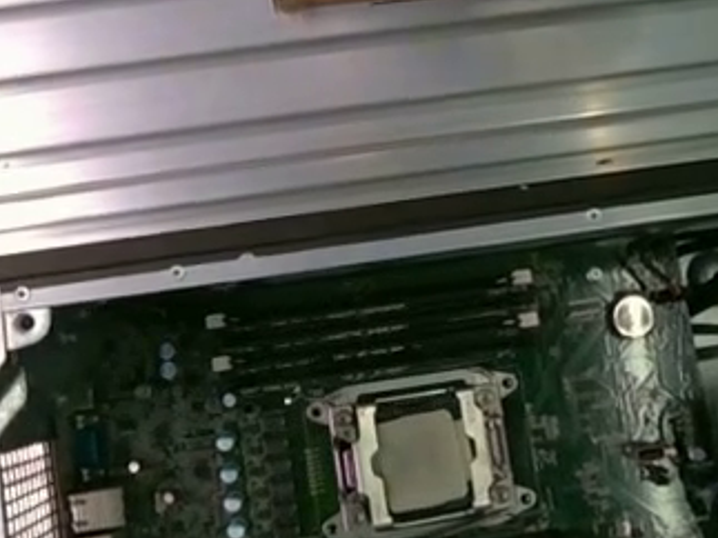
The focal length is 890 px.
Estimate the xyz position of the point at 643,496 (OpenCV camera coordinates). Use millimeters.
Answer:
(139, 111, 430)

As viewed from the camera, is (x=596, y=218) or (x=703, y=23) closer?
(x=596, y=218)

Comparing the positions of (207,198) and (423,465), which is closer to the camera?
(423,465)

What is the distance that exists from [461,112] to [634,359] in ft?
0.515

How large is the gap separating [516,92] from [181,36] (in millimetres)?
183

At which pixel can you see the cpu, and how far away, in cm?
[416,459], 42.0 cm

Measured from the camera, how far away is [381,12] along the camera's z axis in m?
0.475

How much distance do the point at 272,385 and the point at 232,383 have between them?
0.019 meters

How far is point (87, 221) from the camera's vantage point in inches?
18.20

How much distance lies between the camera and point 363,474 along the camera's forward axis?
1.371 ft

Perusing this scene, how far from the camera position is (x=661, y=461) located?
43.2 centimetres

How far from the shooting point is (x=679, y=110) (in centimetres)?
47.6

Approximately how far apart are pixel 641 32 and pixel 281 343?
0.259 metres

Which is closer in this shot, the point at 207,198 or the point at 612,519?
the point at 612,519

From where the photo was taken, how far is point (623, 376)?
17.14 inches

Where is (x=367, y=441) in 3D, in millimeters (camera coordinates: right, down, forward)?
(4, 81, 419)

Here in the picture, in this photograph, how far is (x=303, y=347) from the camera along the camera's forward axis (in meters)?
0.431

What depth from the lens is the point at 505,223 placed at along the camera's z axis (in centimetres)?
28.9
